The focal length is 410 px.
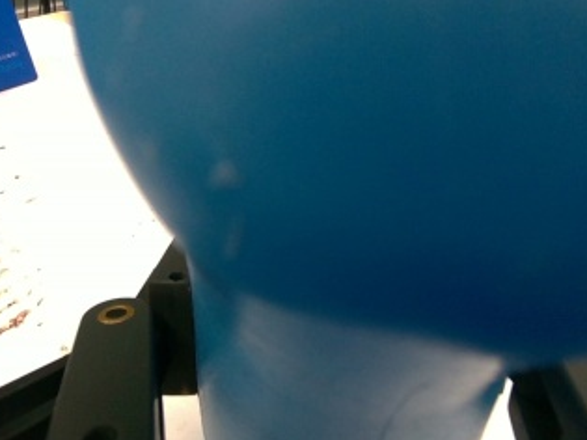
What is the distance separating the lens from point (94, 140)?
29.9 centimetres

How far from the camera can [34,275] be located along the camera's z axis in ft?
0.649

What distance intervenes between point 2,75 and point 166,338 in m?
0.393

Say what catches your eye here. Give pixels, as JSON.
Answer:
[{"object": "bottle", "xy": [405, 165]}]

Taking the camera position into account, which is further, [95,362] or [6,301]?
[6,301]

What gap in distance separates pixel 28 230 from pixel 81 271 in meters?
0.051

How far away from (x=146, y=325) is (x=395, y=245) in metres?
0.050

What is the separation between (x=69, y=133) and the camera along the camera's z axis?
0.306 m

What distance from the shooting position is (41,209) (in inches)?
9.29

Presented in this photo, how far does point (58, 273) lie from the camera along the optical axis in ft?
0.653

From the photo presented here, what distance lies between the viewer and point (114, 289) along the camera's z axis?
193 mm

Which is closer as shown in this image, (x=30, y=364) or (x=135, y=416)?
(x=135, y=416)

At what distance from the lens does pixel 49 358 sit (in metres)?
0.164

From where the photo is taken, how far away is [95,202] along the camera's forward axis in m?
0.244

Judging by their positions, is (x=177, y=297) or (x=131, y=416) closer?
(x=131, y=416)

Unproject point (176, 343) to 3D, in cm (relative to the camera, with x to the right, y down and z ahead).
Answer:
(-2.4, 2.6, 8.3)

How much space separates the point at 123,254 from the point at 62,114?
19.1 cm

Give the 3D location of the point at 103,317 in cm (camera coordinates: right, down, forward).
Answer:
(-3.6, 1.8, 7.4)
